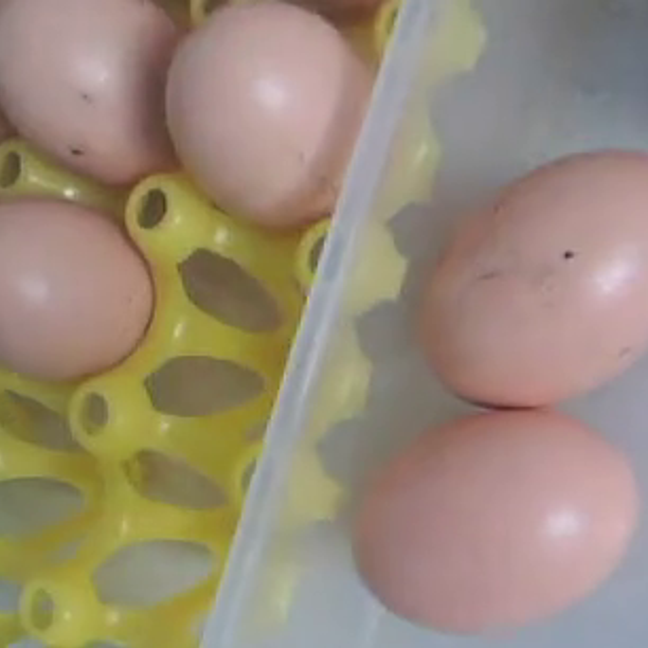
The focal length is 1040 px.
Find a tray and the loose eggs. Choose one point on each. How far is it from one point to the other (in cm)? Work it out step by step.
Tray: pixel (39, 530), depth ≈ 27.9 cm
Loose eggs: pixel (494, 519), depth ≈ 19.2 cm
Offset in the image plane ≈ 10.6 cm
Depth offset = 27.9 - 19.2 = 8.7 cm
Straight-line distance = sqrt(offset in the image plane^2 + depth offset^2) = sqrt(10.6^2 + 8.7^2) = 13.7 cm
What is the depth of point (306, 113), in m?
0.202
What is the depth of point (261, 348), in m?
0.250
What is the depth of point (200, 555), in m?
0.274
